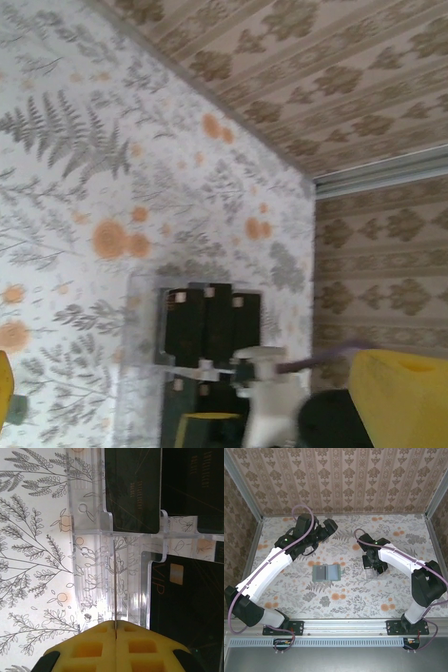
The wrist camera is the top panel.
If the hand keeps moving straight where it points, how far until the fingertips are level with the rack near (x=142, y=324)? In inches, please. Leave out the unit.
10.9
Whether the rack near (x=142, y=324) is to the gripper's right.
No
